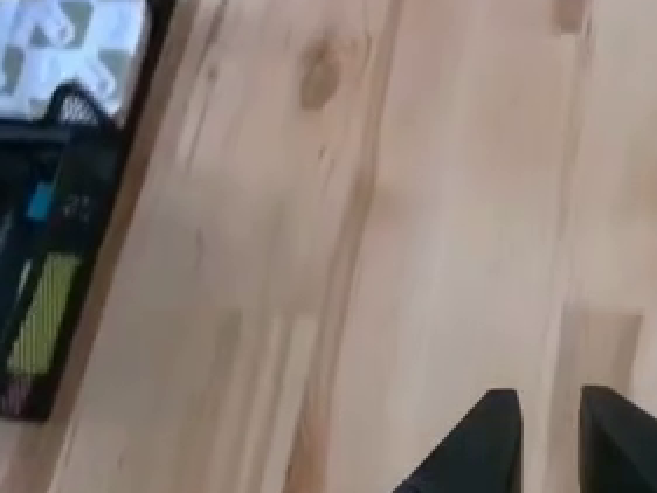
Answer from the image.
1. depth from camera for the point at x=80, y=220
32.7 centimeters.
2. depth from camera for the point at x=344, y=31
35.6 centimeters.
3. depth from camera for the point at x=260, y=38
36.4 centimeters.
